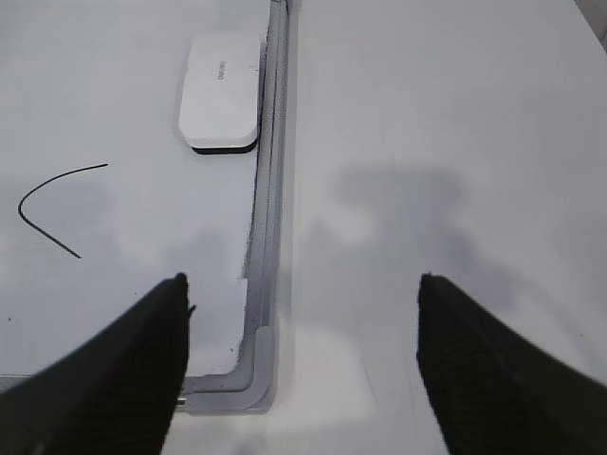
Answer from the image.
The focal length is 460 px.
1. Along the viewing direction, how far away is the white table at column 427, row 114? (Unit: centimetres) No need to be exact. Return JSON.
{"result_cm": 41}
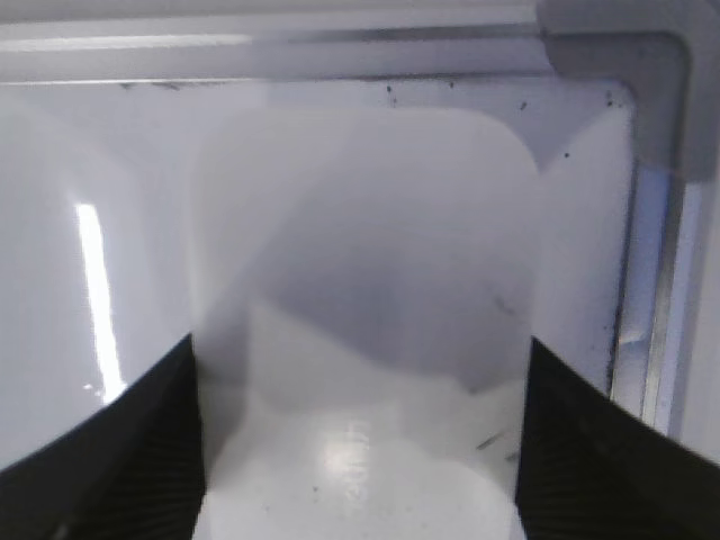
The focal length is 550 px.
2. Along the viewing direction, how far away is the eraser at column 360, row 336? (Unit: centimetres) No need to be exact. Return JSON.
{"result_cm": 10}
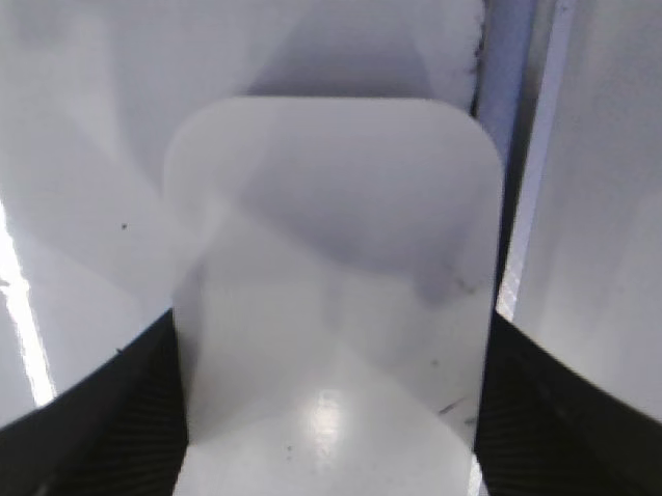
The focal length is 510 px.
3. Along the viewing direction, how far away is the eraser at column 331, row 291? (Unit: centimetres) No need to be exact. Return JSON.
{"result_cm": 9}
